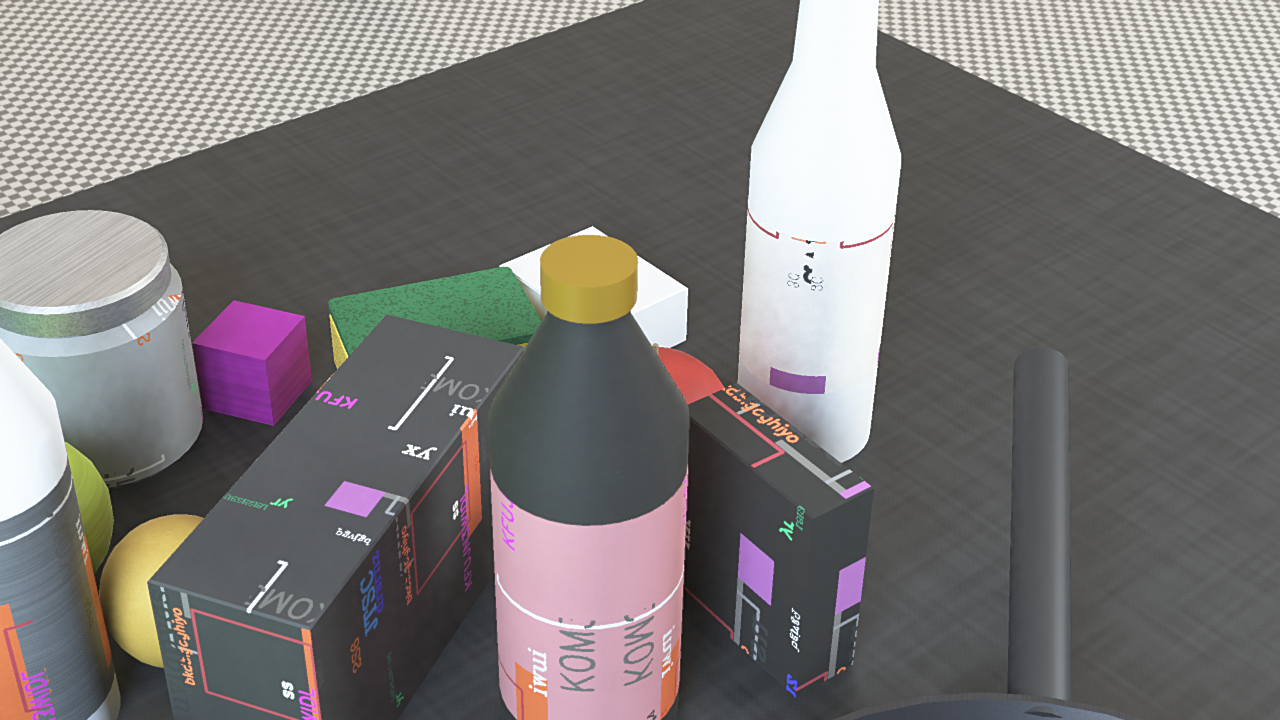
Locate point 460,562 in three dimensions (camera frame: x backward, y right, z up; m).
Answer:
(-0.670, -0.068, -0.076)

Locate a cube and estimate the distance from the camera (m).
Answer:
(252, 362), 0.769 m

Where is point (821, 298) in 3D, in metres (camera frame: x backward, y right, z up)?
(-0.717, 0.073, 0.025)

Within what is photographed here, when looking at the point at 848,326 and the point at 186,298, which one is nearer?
the point at 848,326

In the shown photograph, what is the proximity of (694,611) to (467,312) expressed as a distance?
0.612ft

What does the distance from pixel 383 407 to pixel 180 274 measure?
0.906 feet

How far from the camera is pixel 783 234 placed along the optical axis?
705 millimetres

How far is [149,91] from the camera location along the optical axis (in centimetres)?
265.9

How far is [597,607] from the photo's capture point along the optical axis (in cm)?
58.0

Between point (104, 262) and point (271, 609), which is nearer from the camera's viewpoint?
point (271, 609)

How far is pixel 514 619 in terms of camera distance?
0.599m

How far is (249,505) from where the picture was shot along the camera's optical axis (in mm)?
605

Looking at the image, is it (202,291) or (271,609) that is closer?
(271,609)

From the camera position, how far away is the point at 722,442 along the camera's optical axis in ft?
2.097

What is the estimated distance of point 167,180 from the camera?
0.959 m

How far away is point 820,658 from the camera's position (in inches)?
25.78

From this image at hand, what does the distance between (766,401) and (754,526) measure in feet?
0.407

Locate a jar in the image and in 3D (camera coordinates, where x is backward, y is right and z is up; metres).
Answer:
[104,337], at (-0.705, -0.212, 0.009)

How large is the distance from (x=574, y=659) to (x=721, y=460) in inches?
3.75
